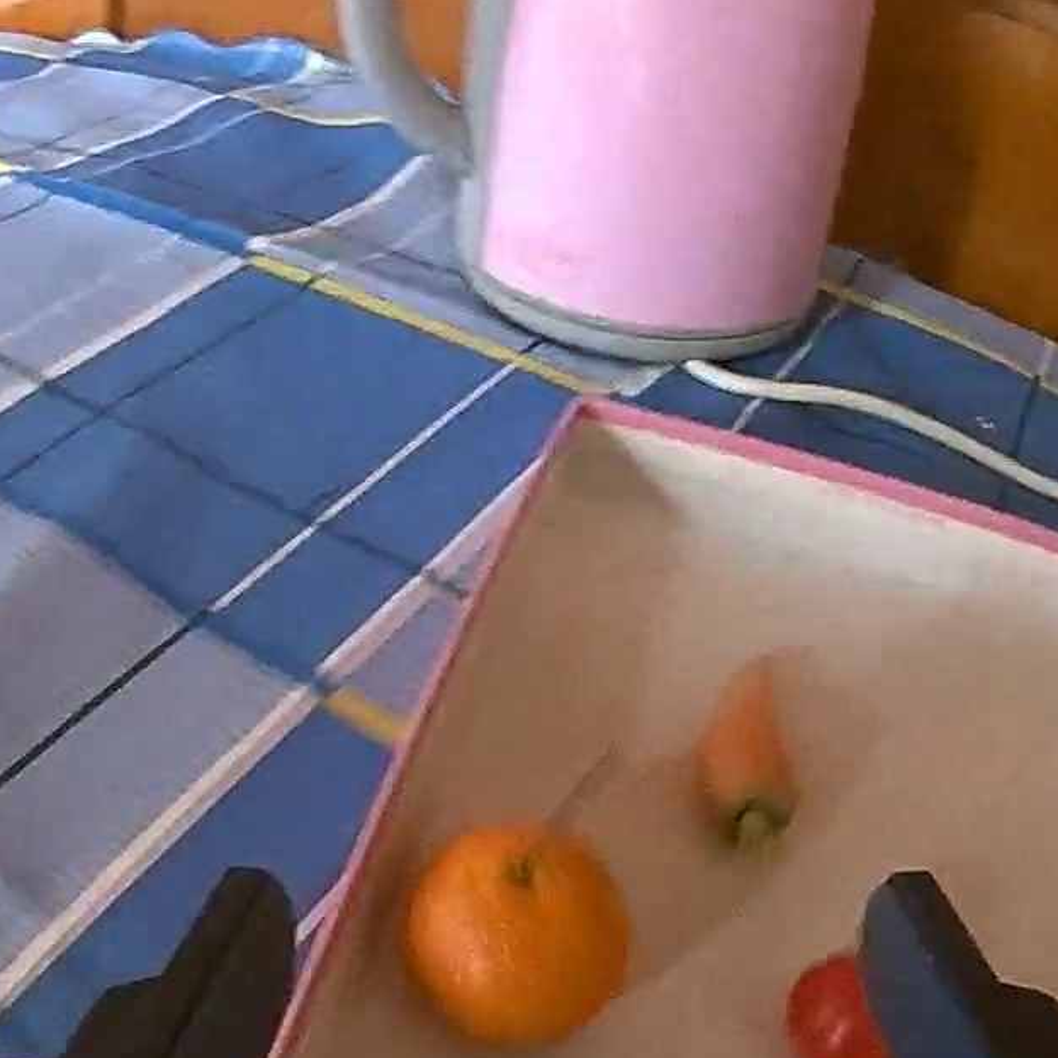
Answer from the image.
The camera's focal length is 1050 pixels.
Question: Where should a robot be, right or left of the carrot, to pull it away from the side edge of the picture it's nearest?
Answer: left

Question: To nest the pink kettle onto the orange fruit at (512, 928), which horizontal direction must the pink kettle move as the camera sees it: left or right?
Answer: left

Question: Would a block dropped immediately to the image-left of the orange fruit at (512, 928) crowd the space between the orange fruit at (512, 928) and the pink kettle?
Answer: no

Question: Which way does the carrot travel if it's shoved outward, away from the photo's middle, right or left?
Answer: right

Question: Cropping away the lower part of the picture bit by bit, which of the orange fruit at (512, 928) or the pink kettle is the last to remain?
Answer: the pink kettle

